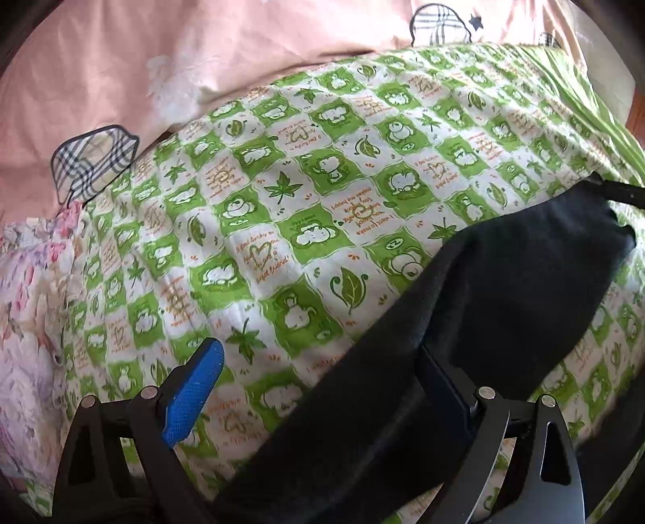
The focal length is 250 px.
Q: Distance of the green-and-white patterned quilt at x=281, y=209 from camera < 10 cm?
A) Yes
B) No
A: B)
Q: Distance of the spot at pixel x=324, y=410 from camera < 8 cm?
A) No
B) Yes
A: A)
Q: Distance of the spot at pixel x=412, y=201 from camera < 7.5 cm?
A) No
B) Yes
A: A)
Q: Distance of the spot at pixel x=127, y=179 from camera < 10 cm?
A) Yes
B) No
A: B)
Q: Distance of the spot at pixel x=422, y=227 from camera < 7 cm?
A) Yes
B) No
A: B)
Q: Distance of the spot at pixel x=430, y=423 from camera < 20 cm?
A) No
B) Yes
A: B)
